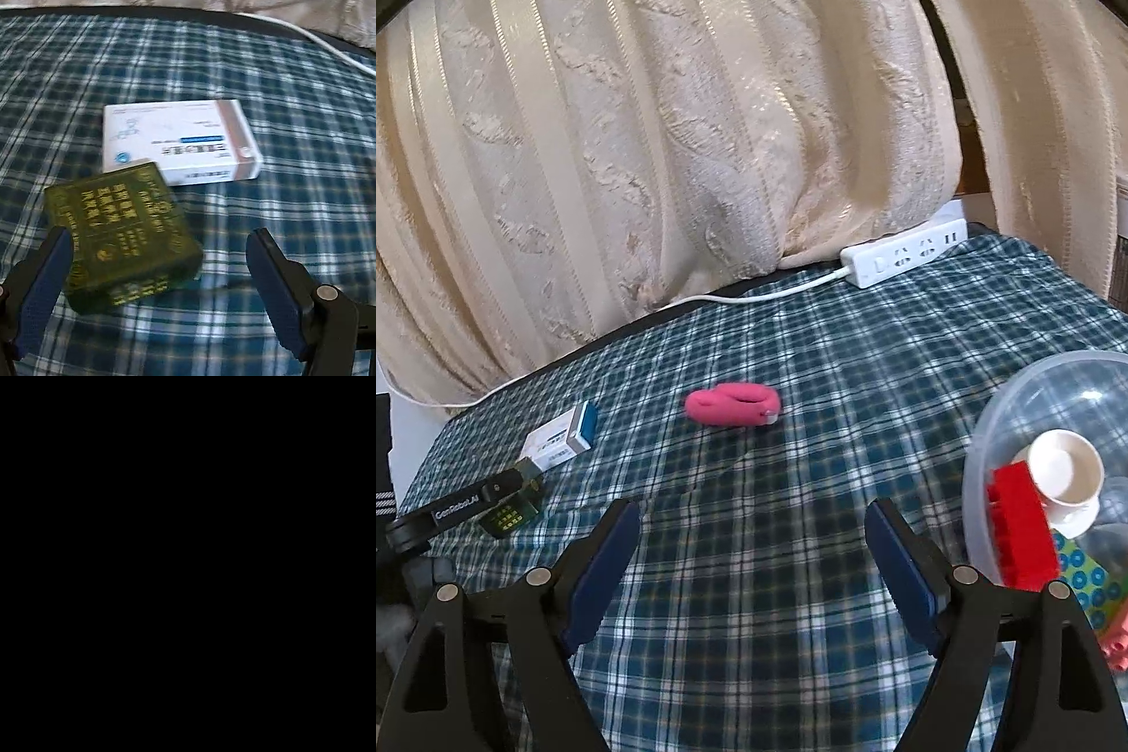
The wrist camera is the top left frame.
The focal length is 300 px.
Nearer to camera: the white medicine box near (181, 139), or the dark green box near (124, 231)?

The dark green box is nearer the lens.

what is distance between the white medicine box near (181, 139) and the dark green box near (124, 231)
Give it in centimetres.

Straight line: 8.1 centimetres.

